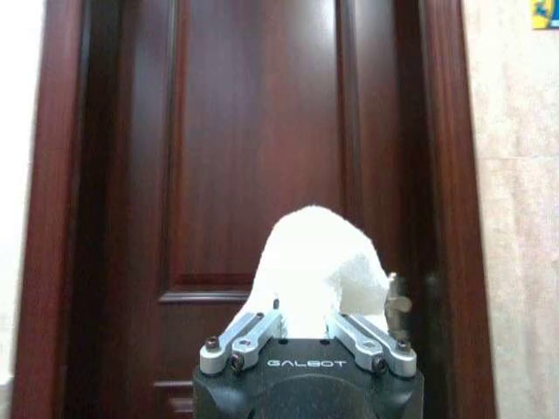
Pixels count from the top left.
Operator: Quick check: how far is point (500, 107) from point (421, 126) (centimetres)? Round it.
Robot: approximately 16 centimetres
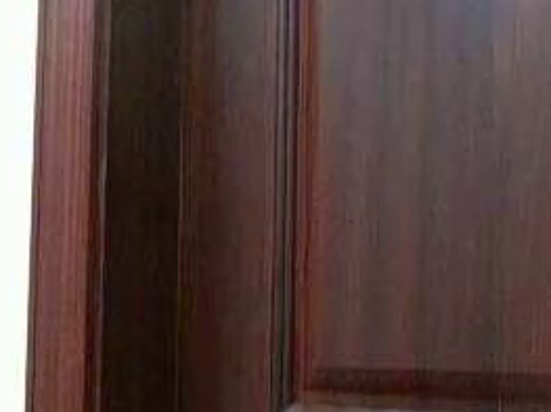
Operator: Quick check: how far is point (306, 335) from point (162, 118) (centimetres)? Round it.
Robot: approximately 23 centimetres
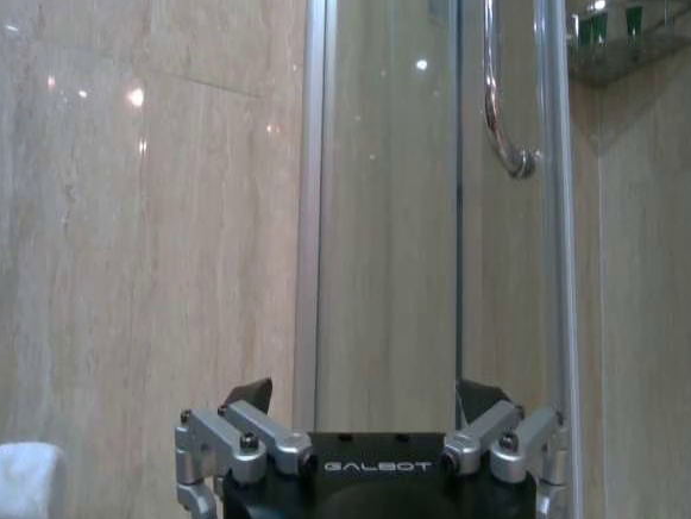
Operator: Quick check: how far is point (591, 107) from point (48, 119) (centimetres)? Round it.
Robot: approximately 129 centimetres
